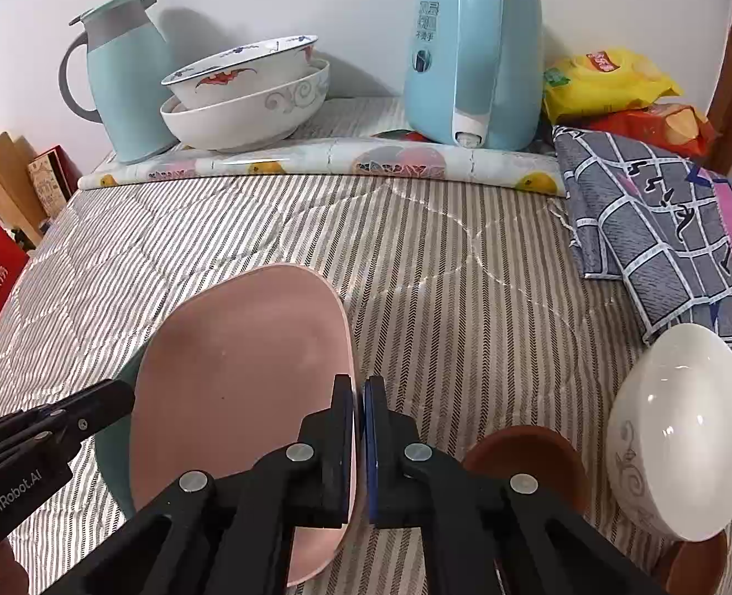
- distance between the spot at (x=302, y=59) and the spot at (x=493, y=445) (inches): 14.0
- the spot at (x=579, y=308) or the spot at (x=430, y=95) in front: spot at (x=579, y=308)
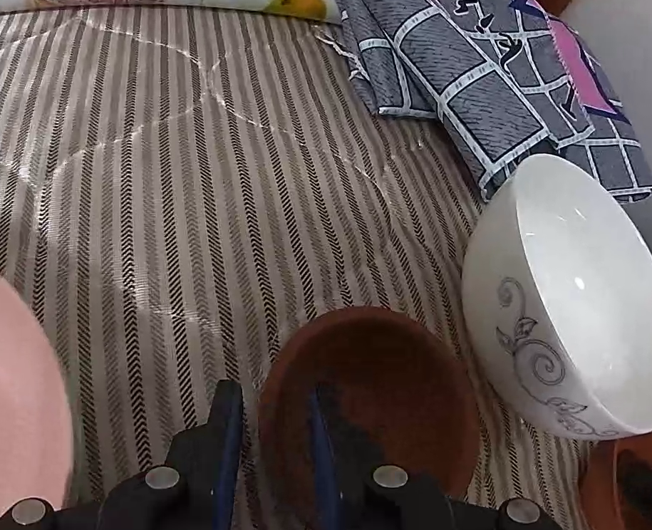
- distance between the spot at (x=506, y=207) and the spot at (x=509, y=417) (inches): 3.6
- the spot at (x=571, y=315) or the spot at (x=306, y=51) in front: spot at (x=571, y=315)
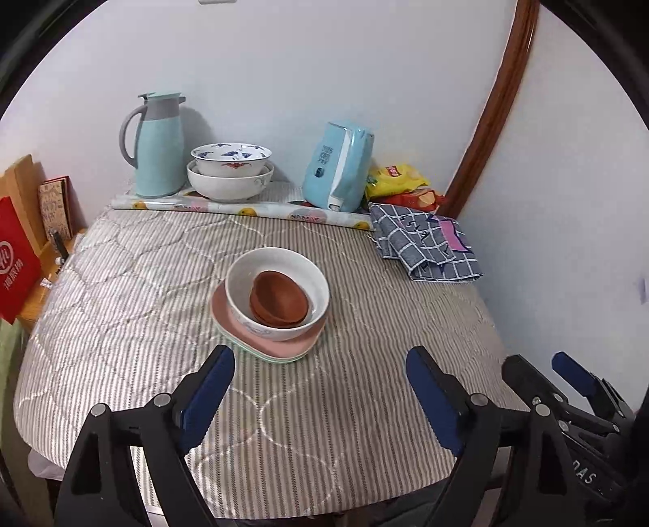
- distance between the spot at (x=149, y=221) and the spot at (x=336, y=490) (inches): 21.3
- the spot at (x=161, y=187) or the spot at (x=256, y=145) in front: spot at (x=161, y=187)
